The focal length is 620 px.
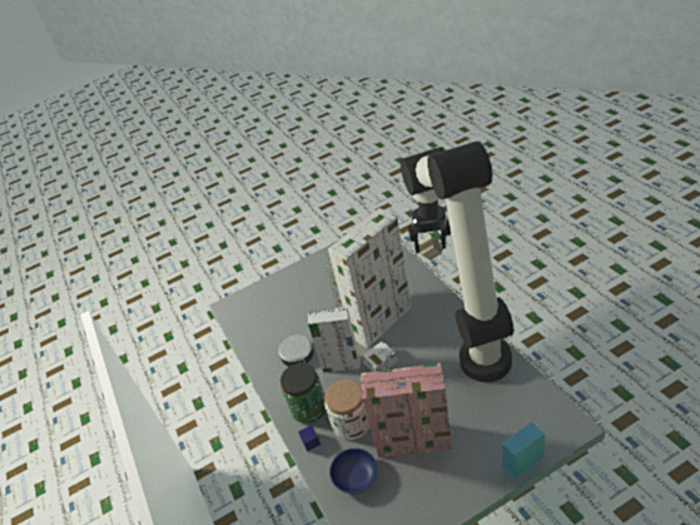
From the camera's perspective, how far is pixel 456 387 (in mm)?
1414

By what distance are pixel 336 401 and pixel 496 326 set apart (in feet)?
1.224

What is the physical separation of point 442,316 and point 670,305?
117.4cm

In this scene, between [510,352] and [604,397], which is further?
[604,397]

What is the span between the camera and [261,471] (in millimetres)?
2066

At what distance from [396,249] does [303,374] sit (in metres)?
0.362

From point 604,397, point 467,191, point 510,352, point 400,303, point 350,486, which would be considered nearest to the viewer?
point 467,191

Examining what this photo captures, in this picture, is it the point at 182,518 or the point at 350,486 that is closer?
the point at 350,486

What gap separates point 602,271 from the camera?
2.472 meters

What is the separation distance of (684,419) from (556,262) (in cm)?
77.8

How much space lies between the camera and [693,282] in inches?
92.84

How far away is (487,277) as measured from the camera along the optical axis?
4.176ft

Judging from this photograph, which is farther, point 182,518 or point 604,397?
point 604,397

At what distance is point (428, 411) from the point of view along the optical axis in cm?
120.9

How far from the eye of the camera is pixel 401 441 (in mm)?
1279

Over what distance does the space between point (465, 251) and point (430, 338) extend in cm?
35.7

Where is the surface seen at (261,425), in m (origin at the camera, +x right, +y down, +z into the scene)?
(-0.319, 0.585, 2.201)

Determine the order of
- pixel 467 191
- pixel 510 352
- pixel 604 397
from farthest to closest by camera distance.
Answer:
pixel 604 397 > pixel 510 352 > pixel 467 191

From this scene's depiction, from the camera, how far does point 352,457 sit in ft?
4.314

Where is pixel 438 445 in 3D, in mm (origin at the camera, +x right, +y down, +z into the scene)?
(184, 379, 1292)

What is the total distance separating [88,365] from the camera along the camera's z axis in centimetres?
256.1

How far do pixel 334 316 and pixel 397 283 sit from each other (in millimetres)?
213

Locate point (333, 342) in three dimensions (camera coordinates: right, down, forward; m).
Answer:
(-0.038, 0.186, 1.430)
